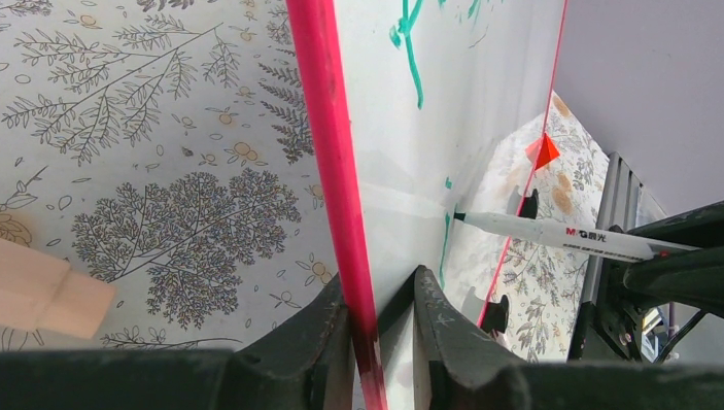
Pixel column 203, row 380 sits 1.6 inches from the camera.
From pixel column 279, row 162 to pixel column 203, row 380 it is 11.2 inches.
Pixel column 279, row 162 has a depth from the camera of 12.5 inches.
